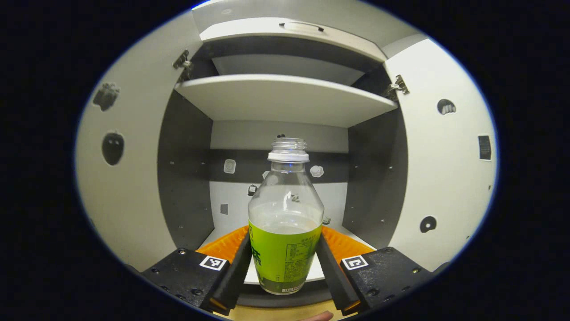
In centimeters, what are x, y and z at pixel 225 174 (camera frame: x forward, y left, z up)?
(40.9, 18.1, -4.1)

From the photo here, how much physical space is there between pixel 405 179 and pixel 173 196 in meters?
0.466

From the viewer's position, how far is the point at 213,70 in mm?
297

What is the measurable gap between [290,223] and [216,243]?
0.222 ft

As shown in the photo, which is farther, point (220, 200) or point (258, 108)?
point (220, 200)

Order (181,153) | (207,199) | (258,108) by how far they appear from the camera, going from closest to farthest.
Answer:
1. (181,153)
2. (258,108)
3. (207,199)

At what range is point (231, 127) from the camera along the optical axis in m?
0.418

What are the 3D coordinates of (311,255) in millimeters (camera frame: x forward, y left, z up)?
(103, -26, -97)

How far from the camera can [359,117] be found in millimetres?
351

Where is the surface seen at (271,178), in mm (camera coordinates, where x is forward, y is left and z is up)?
(112, 10, -14)

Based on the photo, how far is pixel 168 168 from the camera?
194mm

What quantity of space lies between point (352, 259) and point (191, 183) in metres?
0.349

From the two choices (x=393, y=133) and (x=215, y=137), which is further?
(x=215, y=137)

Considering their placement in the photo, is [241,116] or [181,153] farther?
[241,116]

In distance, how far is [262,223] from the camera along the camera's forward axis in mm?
95

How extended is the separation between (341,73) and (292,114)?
0.233 meters

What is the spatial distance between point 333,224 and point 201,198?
17.93 inches

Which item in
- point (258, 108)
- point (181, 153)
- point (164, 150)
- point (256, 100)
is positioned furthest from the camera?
point (258, 108)

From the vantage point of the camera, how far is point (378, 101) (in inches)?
9.23

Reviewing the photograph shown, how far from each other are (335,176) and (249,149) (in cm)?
29.7

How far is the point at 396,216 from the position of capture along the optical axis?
22.2 cm

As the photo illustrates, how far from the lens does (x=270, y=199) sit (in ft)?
0.338

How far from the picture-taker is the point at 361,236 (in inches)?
13.19
